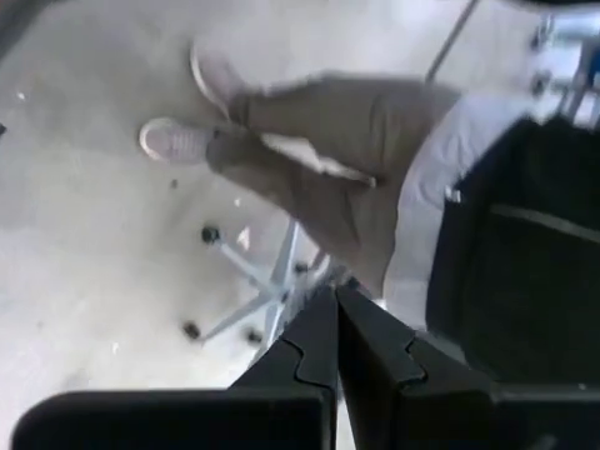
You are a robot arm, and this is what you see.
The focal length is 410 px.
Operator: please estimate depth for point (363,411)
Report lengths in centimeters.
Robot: about 7.7 centimeters
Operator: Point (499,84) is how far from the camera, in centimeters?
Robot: about 289.1 centimeters
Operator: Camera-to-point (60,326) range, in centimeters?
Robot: about 117.0 centimeters
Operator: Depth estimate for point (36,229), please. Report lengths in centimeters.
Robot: about 104.6 centimeters
